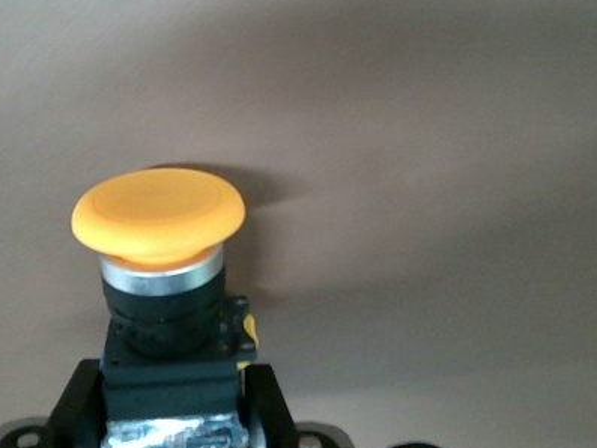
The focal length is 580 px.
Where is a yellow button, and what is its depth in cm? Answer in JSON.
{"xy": [151, 218], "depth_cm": 13.0}
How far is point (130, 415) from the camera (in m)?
0.141
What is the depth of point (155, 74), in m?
0.148
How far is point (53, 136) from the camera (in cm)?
15.7
